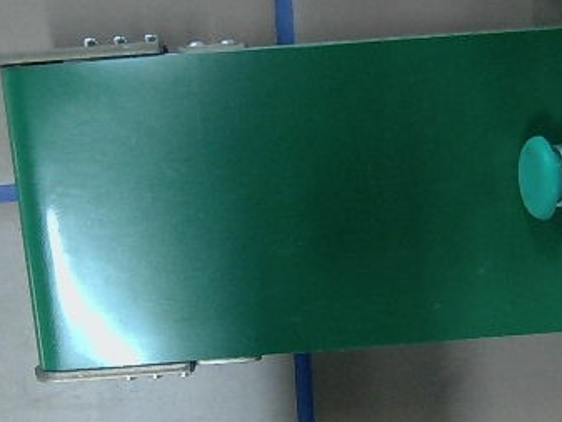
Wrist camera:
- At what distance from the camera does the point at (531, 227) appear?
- Around 37.9 cm.
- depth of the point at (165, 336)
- It's 37.9 cm away.
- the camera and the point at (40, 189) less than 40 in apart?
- yes
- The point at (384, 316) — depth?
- That's 38.0 cm.
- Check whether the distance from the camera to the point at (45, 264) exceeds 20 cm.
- yes
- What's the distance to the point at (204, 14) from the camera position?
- The camera is 44.0 cm from the point at (204, 14).
